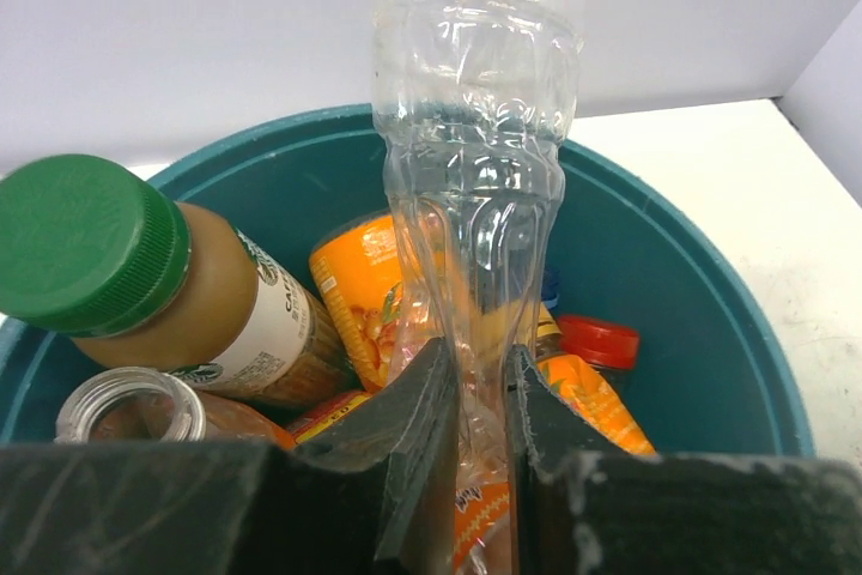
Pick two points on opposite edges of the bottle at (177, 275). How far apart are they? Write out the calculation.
True span ≈ 4.5 cm
Edges: (133, 364), (210, 212)
Span in pixels = √((210 - 133)² + (364 - 212)²) = 170 px
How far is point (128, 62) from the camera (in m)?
0.416
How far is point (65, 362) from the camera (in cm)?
14.6
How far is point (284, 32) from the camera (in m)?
0.442
